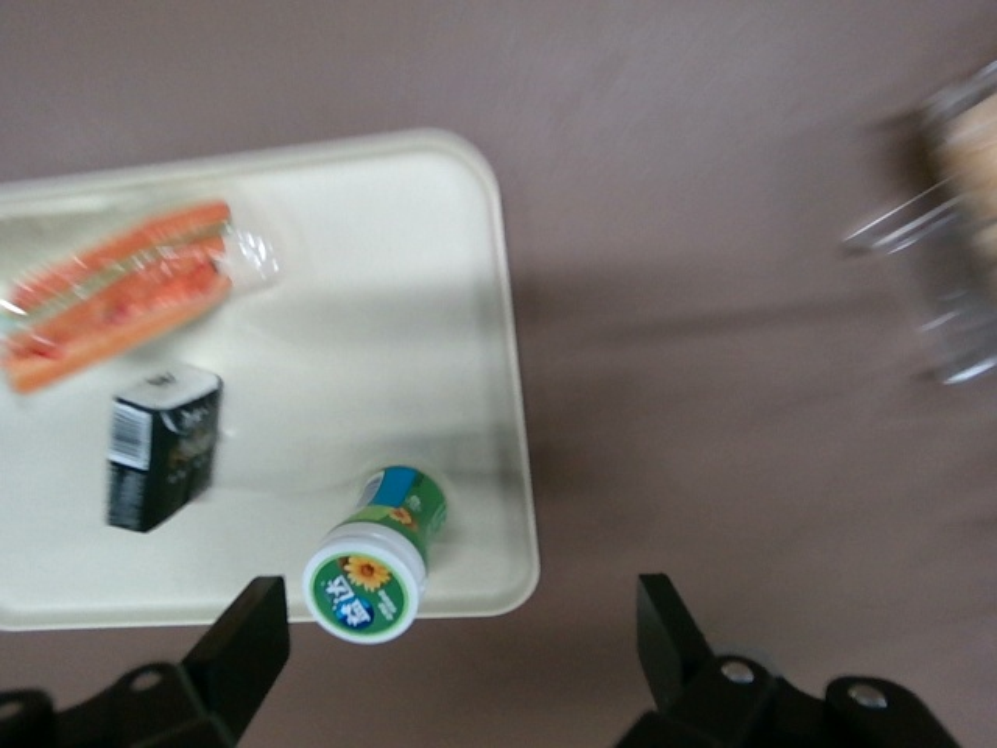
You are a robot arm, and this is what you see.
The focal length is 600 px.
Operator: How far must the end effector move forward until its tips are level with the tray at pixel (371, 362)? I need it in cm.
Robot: 17.5 centimetres.
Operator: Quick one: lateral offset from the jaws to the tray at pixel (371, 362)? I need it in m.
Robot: 0.063 metres to the left.
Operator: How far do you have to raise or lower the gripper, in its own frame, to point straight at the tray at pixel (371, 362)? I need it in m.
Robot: 0.038 metres up.
